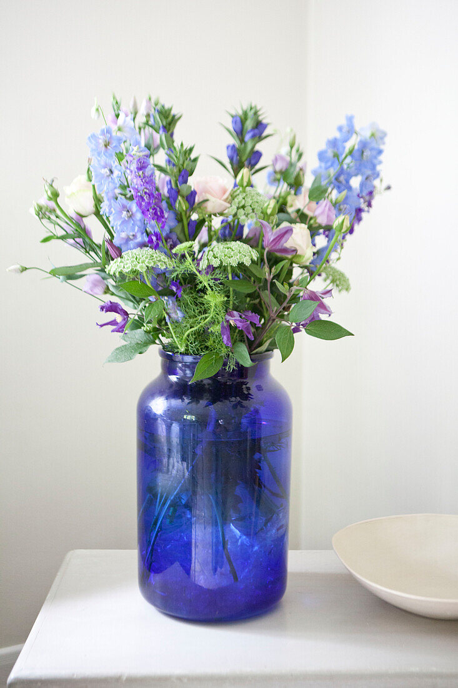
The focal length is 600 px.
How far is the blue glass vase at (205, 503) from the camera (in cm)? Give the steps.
Opposite edges: (197, 357), (197, 620)
Physical size ≈ 33.3 cm
Size in pixels = 620 - 357 = 263 px
Depth = focal length × physical size / size in pixels = 600 × 33.3 / 263 = 76.0 cm
